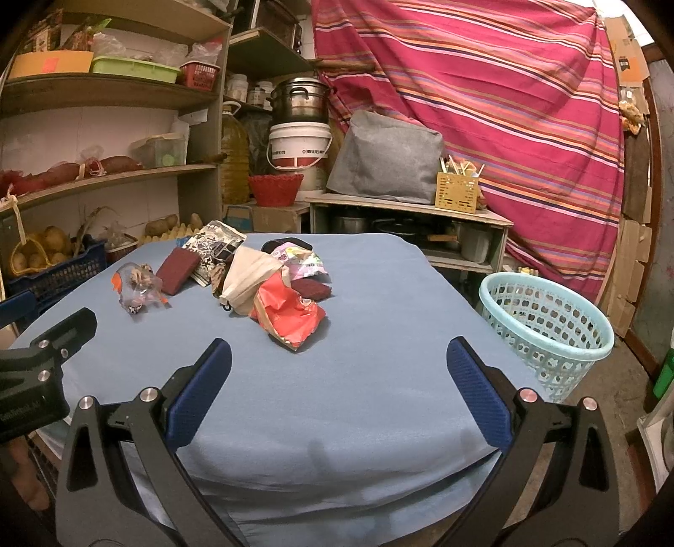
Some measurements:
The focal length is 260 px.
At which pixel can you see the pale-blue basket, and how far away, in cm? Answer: [548, 320], 37.7 centimetres
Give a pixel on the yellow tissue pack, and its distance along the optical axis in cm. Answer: not in frame
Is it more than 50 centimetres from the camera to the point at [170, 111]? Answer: yes
